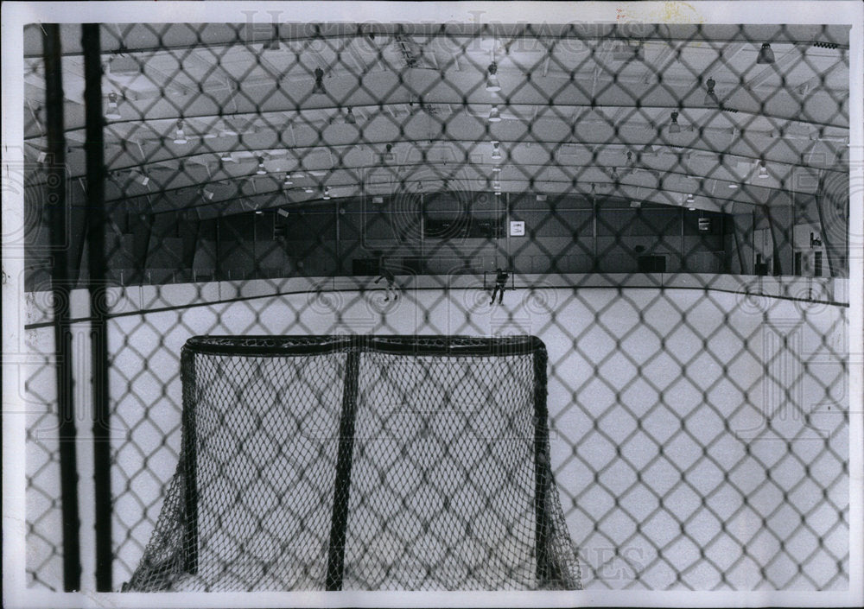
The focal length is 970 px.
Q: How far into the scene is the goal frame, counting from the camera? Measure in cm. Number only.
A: 504
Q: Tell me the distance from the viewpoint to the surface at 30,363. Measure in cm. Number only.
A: 381
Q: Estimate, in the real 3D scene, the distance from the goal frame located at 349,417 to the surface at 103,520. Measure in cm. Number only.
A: 142
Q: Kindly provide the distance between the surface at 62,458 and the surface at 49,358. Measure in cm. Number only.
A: 41
